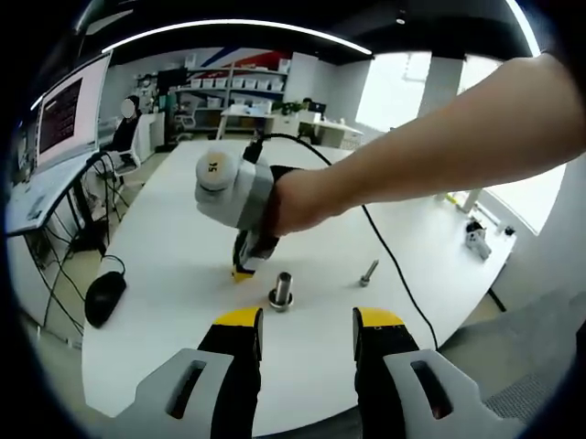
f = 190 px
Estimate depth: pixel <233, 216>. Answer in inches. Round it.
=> 7 in.
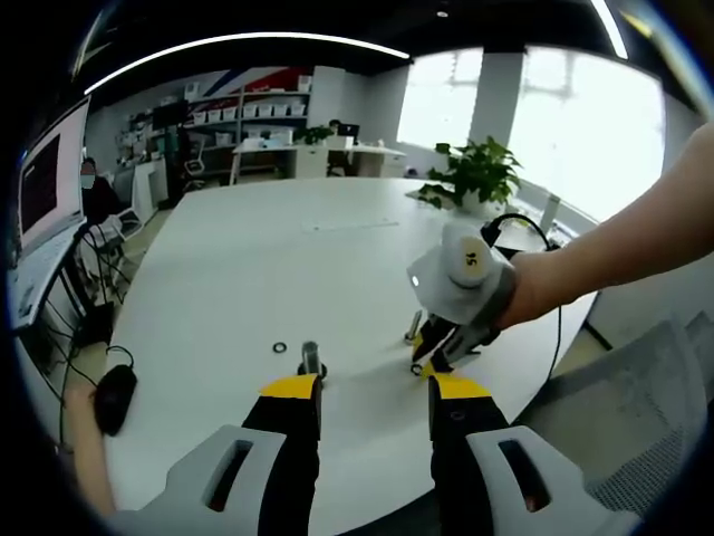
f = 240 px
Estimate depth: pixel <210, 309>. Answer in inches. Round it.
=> 13 in.
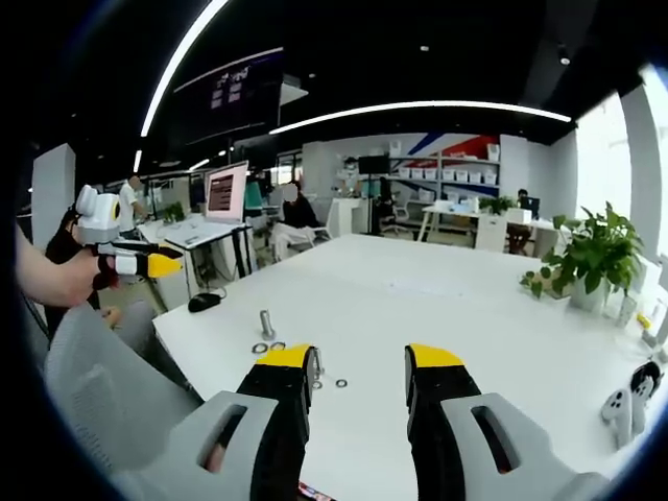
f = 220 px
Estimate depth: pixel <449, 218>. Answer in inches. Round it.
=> 186 in.
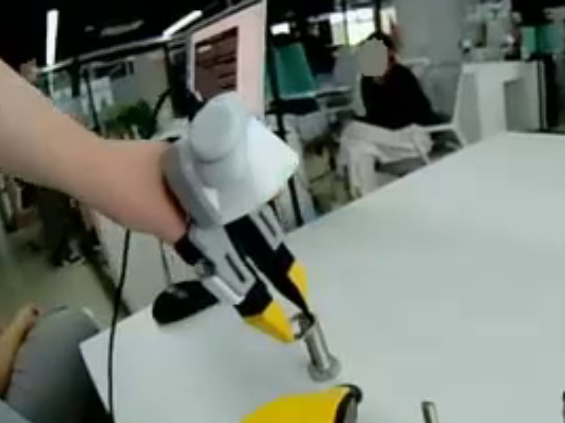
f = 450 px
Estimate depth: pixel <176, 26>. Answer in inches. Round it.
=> 201 in.
